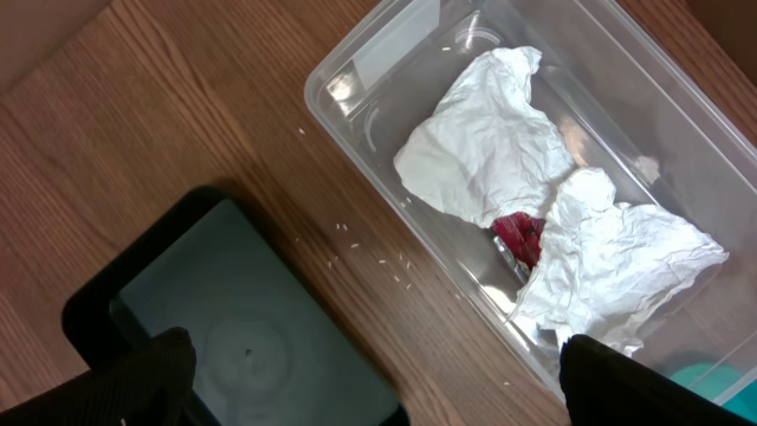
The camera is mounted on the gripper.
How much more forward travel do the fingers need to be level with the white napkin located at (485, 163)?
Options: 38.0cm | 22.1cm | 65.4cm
22.1cm
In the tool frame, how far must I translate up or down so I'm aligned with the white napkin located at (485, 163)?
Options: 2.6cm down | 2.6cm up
2.6cm down
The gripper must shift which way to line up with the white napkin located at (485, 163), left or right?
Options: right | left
right
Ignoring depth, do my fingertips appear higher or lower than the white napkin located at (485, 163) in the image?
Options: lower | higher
lower
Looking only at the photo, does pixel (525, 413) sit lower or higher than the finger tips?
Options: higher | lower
lower
